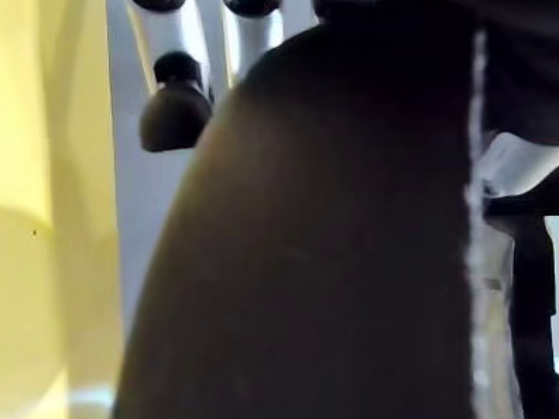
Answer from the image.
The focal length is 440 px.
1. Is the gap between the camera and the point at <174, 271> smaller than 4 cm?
No.
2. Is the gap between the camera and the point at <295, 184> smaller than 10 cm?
Yes.
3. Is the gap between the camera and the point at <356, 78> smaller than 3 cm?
No.
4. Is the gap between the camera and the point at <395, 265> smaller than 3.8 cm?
No.
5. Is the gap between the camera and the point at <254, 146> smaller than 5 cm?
No.
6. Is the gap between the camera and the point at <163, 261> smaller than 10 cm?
Yes.
